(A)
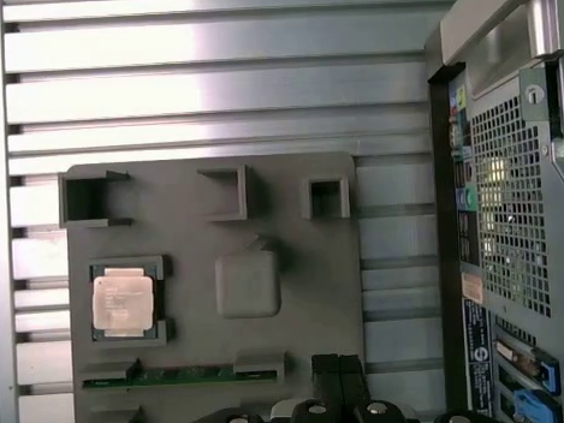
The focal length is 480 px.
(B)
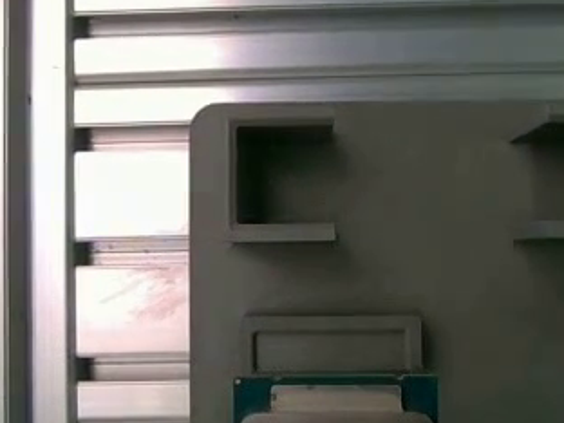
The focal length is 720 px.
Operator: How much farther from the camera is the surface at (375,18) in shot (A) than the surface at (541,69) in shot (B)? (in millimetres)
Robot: 112 mm
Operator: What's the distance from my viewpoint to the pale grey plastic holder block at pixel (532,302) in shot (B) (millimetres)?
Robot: 240 mm
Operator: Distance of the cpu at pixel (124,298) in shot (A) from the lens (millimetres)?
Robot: 352 mm
